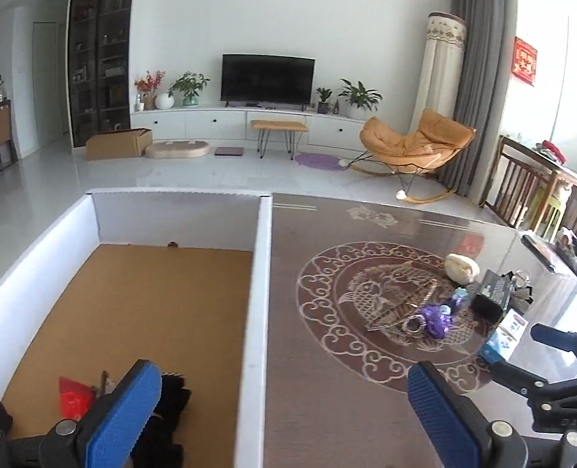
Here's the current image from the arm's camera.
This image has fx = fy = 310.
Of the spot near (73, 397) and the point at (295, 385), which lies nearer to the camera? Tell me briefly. Closer: the spot near (73, 397)
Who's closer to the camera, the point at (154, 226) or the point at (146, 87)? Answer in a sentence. The closer one is the point at (154, 226).
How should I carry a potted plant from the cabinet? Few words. By its pot, kept upright
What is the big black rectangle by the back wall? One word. Television
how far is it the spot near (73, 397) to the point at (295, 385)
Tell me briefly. Roughly 23.4 cm in a straight line.
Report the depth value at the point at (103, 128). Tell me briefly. 277.6 cm from the camera.
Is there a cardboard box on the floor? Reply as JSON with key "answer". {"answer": "yes"}
